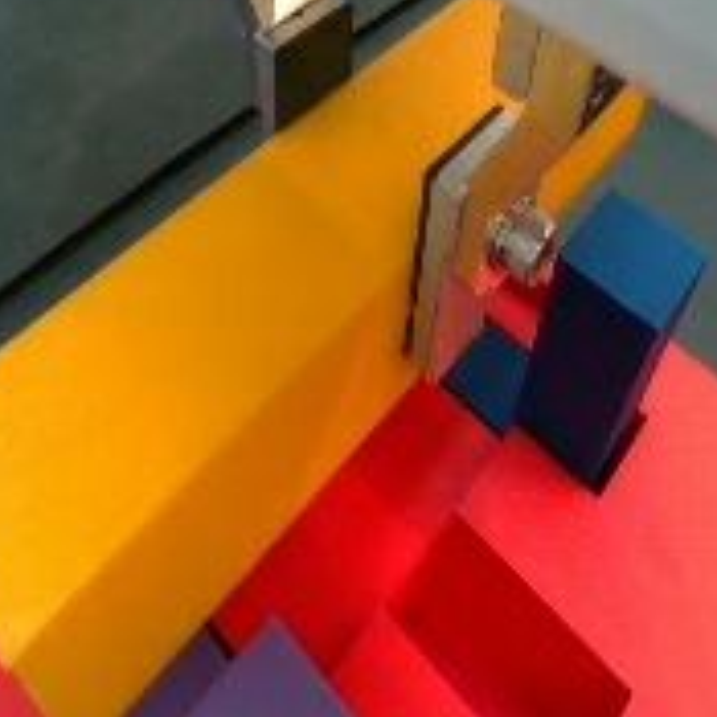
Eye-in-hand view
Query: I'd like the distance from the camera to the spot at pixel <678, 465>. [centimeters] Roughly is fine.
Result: Roughly 21 cm
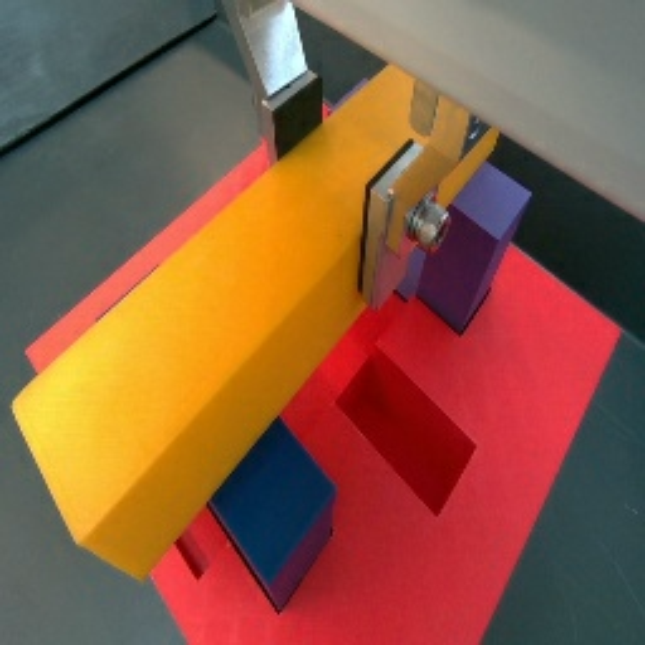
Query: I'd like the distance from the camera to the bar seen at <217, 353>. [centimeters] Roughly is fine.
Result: Roughly 10 cm
